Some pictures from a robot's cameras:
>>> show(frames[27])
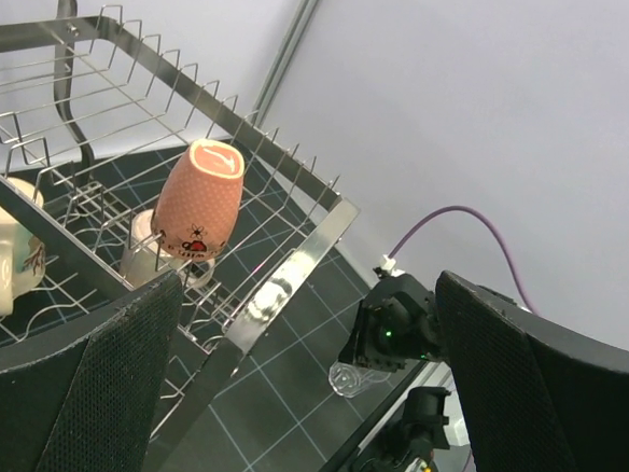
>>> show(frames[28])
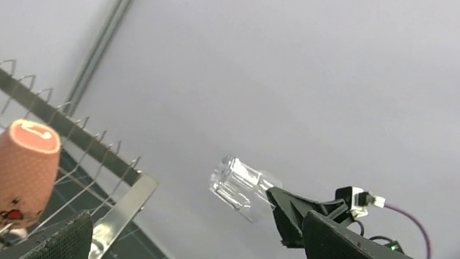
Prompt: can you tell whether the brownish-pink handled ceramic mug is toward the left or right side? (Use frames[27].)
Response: left

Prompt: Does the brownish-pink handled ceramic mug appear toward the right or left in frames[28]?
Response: left

